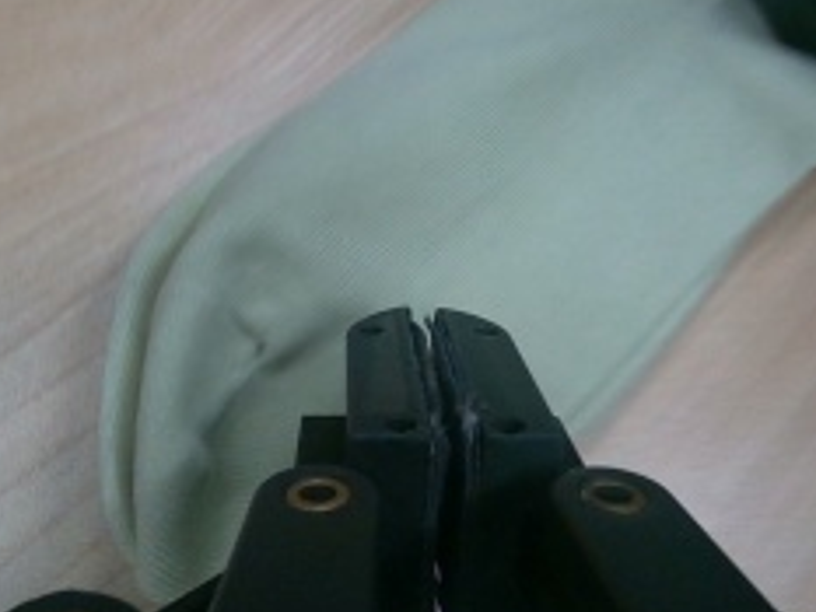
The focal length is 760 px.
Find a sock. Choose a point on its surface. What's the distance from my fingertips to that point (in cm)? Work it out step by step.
Where the fingertips would meet: at (415, 400), depth ≈ 11.4 cm
Sock: at (534, 169), depth ≈ 14.1 cm
Ahead = object depth − fingertip depth = 14.1 − 11.4 = 2.7 cm
Right of the fingertips ≈ 2.4 cm
Down from the fingertips ≈ -4.1 cm
Total distance = √(ahead² + right² + down²) = √(2.7² + 2.4² + (-4.1)²) = 5.5 cm
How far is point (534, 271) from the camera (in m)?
0.128
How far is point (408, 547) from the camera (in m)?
0.079
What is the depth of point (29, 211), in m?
0.128
